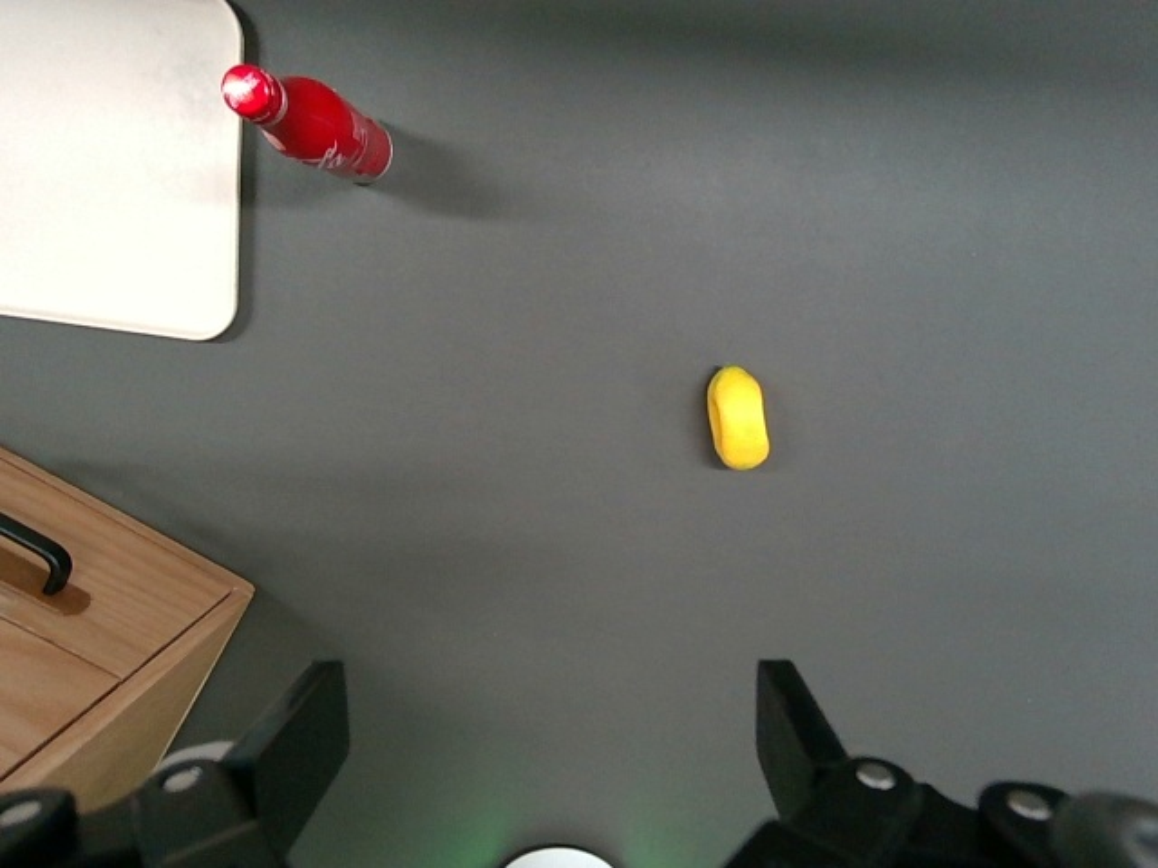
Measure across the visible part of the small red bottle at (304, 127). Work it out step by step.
Physical size: about 5.3 cm
Edges: (293, 158), (321, 81)
Apparent size = sqrt((321 - 293)^2 + (158 - 81)^2) = 82 px
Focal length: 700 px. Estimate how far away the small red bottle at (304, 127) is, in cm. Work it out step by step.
Distance = focal length * physical size / apparent size = 700 * 5.3 / 82 = 45.2 cm
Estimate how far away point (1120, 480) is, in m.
0.612
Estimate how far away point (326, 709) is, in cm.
13.0
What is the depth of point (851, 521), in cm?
61.7
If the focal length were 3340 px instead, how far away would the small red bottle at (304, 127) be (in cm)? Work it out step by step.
Distance = focal length * physical size / apparent size = 3340 * 5.3 / 82 = 215.9 cm
